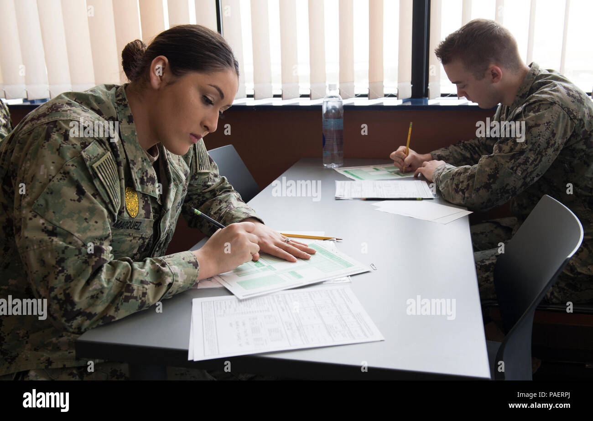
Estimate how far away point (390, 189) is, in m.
1.804
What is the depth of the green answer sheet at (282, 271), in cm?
108.1
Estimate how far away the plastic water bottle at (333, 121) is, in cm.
230.9
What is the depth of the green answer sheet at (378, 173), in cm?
208.8
